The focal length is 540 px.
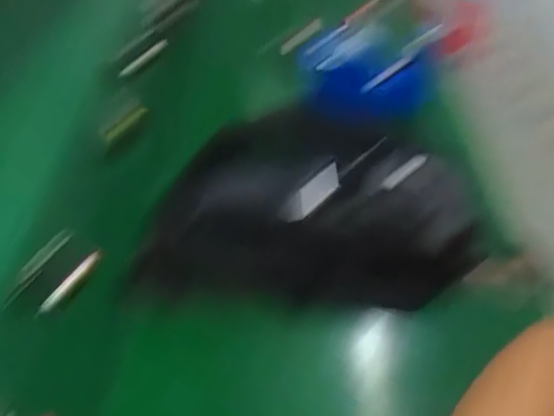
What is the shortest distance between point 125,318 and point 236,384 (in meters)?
0.109

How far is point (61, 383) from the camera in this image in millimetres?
441

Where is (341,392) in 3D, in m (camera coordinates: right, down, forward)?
(0.052, 0.148, 0.438)

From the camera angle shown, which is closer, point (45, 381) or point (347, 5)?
point (45, 381)

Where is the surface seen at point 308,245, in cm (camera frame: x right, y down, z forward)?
(2.6, 3.1, 44.1)

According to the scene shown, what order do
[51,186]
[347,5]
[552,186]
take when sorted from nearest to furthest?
[51,186]
[347,5]
[552,186]

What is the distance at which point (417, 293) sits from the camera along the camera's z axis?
0.431 meters

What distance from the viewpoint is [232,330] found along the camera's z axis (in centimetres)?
45.7

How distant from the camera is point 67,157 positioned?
0.754 meters

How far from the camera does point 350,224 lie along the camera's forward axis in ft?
1.439

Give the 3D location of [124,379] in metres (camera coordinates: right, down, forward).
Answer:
(-0.126, 0.142, 0.450)

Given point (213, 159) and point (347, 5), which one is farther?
point (347, 5)

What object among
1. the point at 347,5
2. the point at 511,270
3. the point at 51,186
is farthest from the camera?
the point at 347,5

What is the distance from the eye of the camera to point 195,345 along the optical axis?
1.500ft

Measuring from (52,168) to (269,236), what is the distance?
451 millimetres

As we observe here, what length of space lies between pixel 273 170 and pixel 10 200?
484mm

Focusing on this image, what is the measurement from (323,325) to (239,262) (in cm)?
8.6

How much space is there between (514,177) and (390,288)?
58.02 inches

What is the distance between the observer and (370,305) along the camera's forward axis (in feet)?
1.438

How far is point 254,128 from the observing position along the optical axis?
468mm

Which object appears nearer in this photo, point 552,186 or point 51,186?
point 51,186

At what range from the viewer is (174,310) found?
0.460m

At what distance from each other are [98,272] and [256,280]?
134 mm
